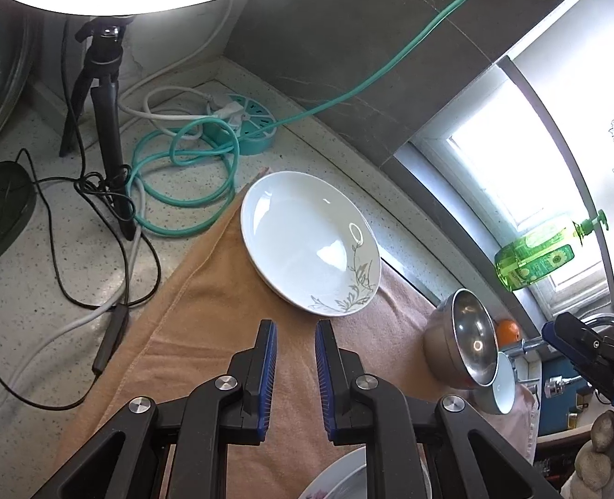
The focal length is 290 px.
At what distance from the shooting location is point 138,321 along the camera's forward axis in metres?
0.20

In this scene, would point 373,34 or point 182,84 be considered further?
point 182,84

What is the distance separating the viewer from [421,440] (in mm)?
65

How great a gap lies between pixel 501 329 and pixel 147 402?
729 mm

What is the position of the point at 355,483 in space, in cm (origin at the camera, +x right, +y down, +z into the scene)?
(5.1, 23.3, 21.1)

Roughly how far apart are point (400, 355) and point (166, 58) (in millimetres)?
509

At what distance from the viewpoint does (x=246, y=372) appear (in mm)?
85

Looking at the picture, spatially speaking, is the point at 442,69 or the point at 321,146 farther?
the point at 321,146

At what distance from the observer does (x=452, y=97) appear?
0.34m

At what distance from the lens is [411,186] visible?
48.1 centimetres

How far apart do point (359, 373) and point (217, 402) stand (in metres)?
0.05

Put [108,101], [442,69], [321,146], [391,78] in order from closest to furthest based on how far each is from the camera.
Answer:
[108,101], [442,69], [391,78], [321,146]

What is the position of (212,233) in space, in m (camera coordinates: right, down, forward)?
(-0.090, -0.015, 0.262)

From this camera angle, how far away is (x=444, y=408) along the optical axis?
0.215ft

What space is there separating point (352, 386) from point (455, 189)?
596 millimetres

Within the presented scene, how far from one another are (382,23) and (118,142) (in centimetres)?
37.3

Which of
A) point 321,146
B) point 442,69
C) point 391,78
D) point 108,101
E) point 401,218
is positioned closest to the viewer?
point 108,101

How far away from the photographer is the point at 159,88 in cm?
28.7

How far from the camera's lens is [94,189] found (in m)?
0.19

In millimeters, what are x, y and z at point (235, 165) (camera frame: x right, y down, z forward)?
(-86, -102, 329)

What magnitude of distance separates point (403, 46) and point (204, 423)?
0.46 m

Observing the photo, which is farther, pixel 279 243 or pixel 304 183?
pixel 304 183

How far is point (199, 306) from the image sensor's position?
0.23 metres
